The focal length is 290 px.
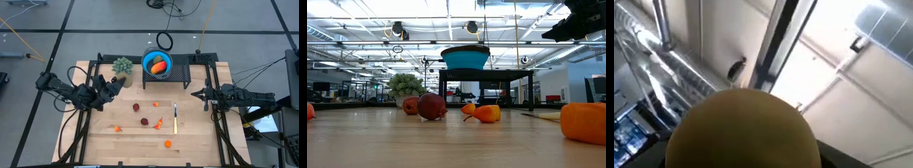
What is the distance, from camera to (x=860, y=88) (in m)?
2.902

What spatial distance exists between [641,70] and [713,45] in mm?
1904

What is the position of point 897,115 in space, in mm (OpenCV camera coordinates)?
(1184, 291, 2839)

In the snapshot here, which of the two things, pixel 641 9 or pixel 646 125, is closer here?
pixel 641 9

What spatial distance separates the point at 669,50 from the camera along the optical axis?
14.704 ft

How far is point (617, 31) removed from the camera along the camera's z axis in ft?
15.467

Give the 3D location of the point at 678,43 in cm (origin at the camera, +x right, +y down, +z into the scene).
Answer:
(-139.3, -66.7, 459.3)

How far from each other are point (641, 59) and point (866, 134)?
3775 mm

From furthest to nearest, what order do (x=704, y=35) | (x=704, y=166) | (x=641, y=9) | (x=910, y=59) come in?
1. (x=641, y=9)
2. (x=704, y=35)
3. (x=910, y=59)
4. (x=704, y=166)

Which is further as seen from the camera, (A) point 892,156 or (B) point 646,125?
(B) point 646,125

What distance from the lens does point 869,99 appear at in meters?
2.928

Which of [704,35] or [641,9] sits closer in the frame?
[704,35]

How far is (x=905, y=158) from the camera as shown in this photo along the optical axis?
315.3 centimetres

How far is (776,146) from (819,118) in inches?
143.05

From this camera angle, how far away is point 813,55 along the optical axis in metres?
3.000

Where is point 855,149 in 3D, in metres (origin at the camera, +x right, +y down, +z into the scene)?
(1.051, 0.774, 3.591)

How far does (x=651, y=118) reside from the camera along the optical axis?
526.9cm

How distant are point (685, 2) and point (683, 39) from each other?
2.814ft

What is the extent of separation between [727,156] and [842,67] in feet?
9.473

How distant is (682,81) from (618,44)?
1316 millimetres

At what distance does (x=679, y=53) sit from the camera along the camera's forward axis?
449.7cm

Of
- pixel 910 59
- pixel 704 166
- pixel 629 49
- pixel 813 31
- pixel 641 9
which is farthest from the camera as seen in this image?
pixel 629 49

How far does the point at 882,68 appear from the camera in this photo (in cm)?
260.2
